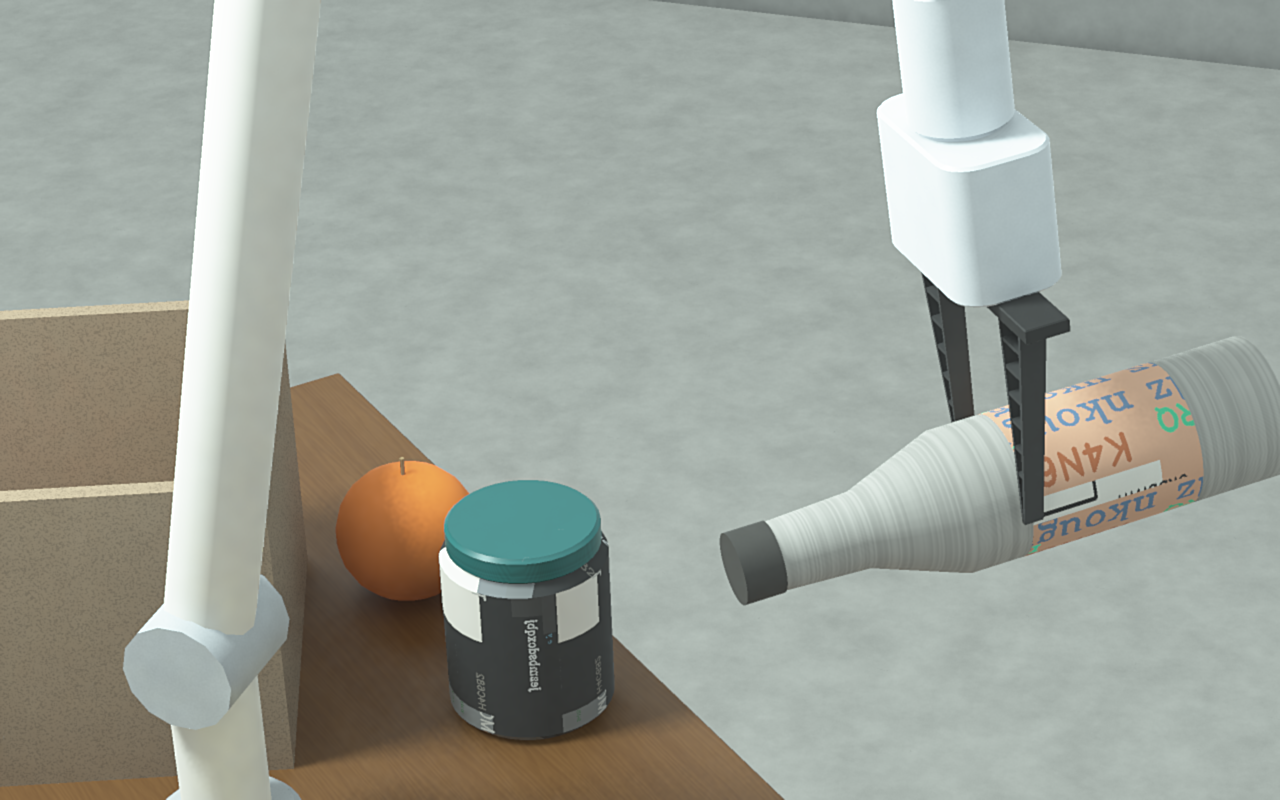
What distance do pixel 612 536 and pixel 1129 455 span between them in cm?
222.0

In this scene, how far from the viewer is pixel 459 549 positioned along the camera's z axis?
1.514m

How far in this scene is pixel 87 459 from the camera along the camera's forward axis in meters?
1.663

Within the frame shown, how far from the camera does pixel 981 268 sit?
43.96 inches

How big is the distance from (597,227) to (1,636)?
103.15 inches

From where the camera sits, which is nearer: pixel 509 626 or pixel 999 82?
pixel 999 82

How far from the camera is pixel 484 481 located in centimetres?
350.8

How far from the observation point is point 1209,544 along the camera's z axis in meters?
3.343

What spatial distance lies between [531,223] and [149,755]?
2595mm

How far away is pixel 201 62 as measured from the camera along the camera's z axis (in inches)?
181.44

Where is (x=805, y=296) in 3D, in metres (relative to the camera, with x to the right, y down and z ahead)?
(0.214, -0.134, 3.883)

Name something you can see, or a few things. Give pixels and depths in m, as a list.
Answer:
- bottle (1089,476): 1.187 m

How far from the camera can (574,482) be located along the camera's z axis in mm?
3500

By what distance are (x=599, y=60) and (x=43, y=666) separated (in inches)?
123.74

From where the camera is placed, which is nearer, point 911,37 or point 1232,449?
point 911,37

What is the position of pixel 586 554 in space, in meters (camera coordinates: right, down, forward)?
(-0.027, 0.078, 1.518)

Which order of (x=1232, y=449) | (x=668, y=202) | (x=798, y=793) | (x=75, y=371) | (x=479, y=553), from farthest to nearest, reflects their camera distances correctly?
(x=668, y=202)
(x=798, y=793)
(x=75, y=371)
(x=479, y=553)
(x=1232, y=449)

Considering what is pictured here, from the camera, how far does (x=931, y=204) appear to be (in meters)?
1.122
